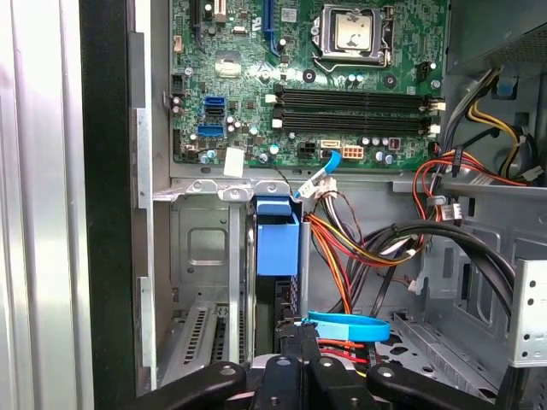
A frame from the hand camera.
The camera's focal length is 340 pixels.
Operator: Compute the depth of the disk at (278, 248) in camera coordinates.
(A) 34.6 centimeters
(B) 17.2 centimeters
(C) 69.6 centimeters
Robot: B
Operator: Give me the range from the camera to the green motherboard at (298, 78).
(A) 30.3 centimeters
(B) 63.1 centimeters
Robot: A
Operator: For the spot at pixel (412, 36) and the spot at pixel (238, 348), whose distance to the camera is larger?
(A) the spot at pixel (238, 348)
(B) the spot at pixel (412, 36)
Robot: B
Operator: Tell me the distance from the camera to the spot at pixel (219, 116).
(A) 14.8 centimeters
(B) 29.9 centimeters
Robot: B
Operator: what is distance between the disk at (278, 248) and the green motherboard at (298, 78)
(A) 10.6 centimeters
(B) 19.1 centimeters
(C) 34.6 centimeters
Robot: B
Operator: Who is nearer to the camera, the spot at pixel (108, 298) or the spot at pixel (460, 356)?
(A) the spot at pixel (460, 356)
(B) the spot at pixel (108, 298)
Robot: B
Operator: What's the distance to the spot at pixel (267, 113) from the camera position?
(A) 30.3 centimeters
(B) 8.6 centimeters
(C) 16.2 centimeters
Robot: A
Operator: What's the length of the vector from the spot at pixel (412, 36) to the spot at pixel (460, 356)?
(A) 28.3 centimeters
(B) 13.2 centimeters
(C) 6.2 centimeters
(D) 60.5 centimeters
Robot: A
